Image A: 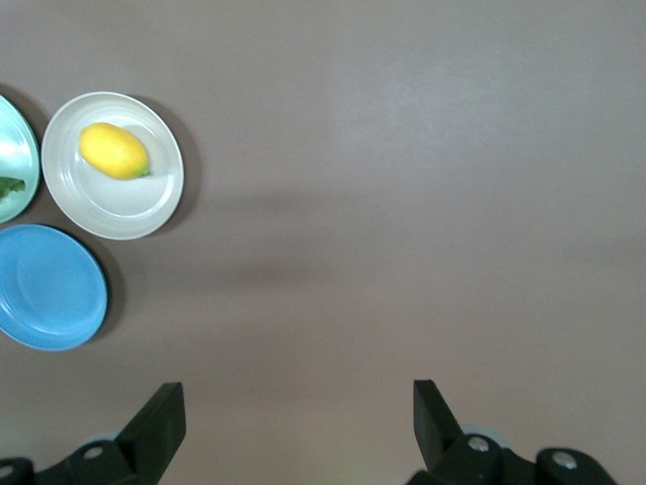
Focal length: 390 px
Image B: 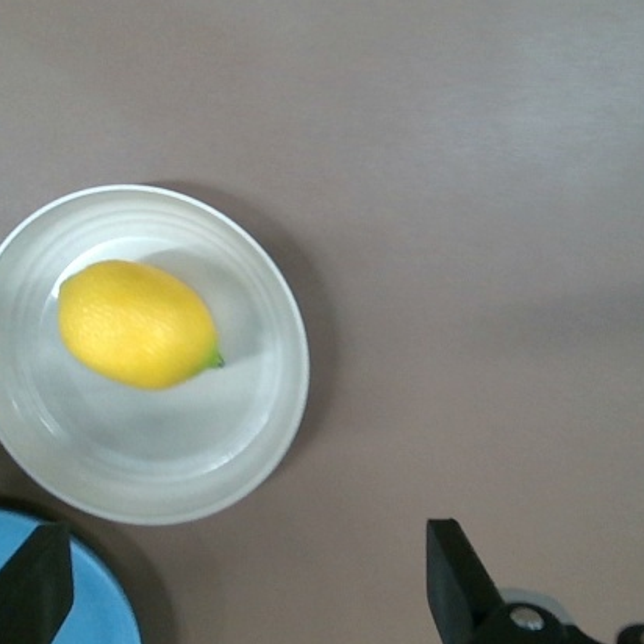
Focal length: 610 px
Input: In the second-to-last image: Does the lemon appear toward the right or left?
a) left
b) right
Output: a
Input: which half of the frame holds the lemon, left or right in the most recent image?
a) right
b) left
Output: b
